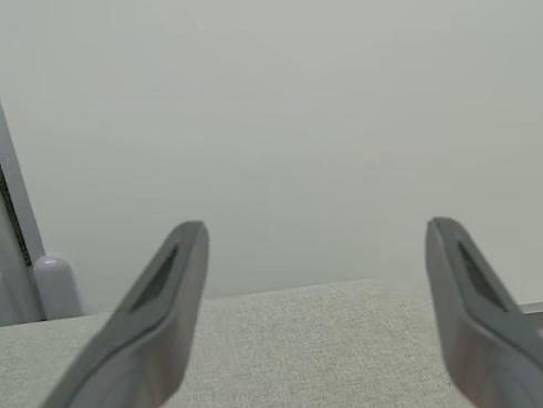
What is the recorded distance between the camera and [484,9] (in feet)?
1.812

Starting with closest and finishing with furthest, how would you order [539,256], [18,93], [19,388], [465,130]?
[19,388] < [18,93] < [465,130] < [539,256]

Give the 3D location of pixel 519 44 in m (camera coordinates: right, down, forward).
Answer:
(0.273, -0.176, 0.575)

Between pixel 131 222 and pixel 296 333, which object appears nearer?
pixel 296 333

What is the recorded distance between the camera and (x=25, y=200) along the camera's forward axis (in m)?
0.617

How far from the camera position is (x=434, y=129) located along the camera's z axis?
2.032 feet

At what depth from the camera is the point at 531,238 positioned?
28.34 inches

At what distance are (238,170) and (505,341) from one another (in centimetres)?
55.6

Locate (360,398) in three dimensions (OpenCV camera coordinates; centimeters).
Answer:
(5.3, 11.5, 32.1)

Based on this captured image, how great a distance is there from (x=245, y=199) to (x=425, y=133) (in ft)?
0.739

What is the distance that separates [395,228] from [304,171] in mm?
150

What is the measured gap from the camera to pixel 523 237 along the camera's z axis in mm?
717

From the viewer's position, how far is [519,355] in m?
0.073

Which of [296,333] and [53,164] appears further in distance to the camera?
[53,164]

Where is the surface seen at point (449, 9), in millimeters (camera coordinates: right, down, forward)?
(186, -204, 549)

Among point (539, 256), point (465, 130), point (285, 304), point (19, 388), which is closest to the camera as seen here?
point (19, 388)

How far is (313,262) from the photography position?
70.2cm

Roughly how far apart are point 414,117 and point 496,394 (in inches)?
22.34

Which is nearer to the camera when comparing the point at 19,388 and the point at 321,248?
the point at 19,388

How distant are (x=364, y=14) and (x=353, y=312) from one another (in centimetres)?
31.3

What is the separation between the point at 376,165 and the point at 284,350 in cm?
32.9

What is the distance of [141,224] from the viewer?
0.647 metres

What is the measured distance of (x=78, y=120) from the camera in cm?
57.7
